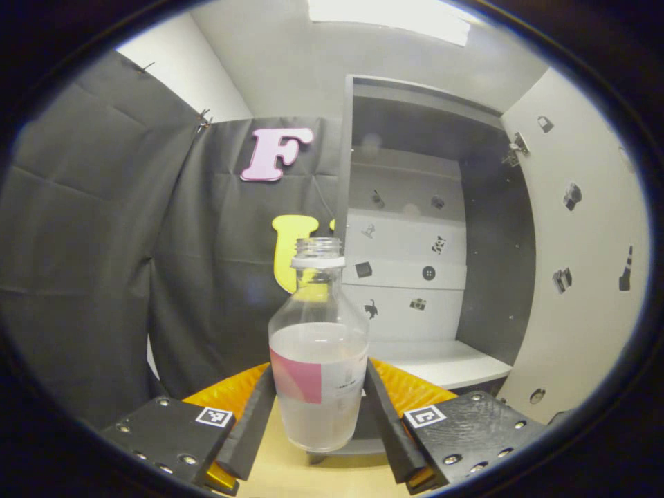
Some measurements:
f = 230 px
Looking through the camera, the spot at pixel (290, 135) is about 88 cm away.
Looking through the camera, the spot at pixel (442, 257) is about 57 cm away.
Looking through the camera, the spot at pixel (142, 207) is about 61 cm away.
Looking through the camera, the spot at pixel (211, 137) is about 85 cm away.
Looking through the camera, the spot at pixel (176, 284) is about 69 cm away.
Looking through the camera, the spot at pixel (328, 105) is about 194 cm away.
